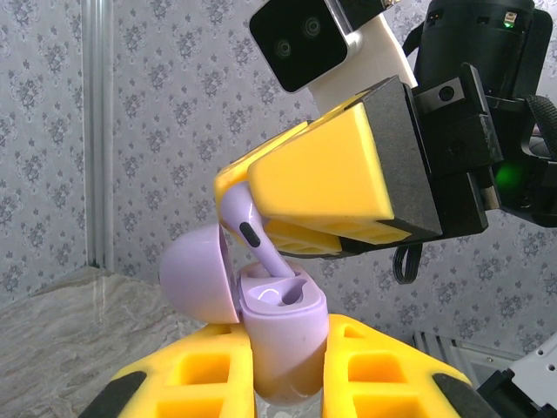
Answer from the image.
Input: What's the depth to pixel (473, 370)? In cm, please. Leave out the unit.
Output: 59.8
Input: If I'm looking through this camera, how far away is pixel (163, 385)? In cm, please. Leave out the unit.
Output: 6.3
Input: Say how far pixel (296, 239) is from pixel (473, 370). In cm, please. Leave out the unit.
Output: 63.8
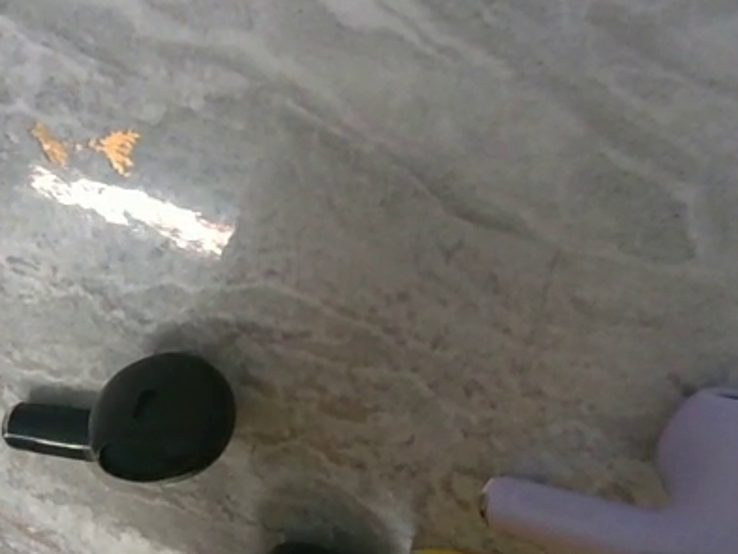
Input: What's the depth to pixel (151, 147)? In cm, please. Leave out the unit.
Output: 7.3
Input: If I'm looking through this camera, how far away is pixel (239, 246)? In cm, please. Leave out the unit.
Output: 7.6
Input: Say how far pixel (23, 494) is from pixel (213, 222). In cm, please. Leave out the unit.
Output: 5.3
